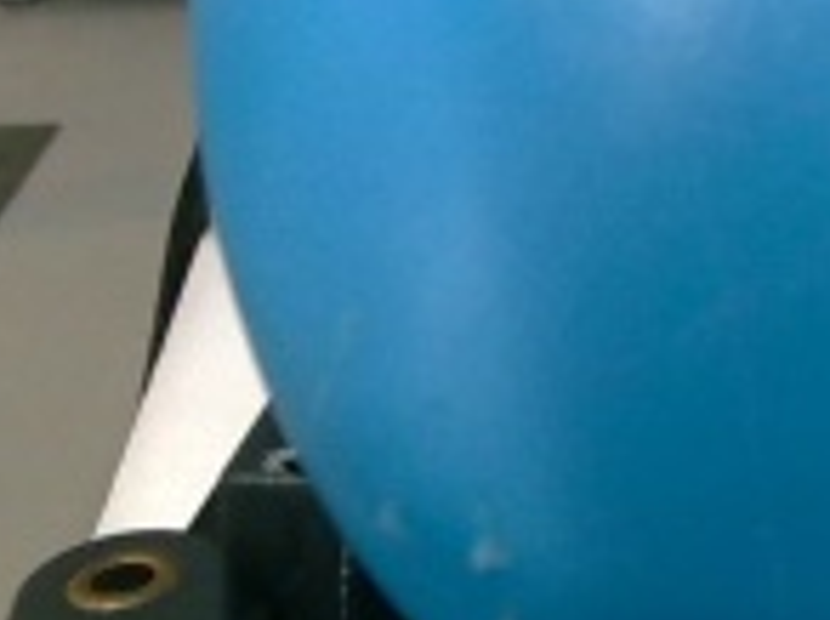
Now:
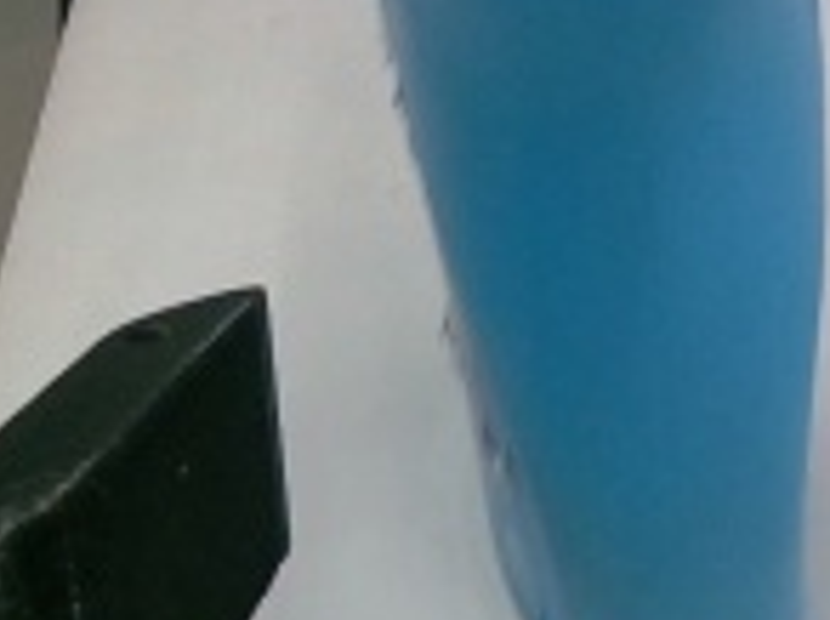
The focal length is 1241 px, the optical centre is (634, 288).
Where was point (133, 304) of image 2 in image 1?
out of view
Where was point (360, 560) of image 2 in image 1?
out of view
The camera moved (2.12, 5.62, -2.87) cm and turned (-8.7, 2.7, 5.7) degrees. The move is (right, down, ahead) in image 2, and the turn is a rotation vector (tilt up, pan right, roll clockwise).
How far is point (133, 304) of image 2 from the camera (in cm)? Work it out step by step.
In image 1: out of view, so can't triangulate
Depth by eye ≈ 26.4 cm
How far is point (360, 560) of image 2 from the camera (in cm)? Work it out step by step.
In image 1: out of view, so can't triangulate
Depth by eye ≈ 21.8 cm
